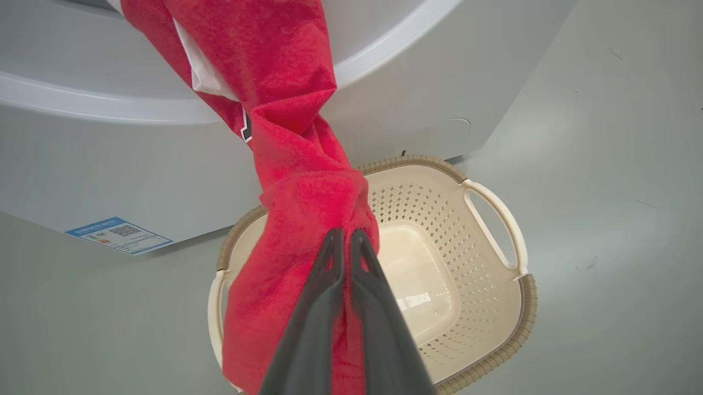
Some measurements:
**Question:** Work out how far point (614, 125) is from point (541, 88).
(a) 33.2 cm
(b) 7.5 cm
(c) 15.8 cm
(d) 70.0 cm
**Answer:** (c) 15.8 cm

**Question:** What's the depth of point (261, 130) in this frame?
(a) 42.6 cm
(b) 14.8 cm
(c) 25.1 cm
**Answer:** (b) 14.8 cm

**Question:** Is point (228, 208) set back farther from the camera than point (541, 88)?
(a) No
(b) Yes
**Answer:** (a) No

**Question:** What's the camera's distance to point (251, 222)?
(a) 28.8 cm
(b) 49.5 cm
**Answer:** (a) 28.8 cm

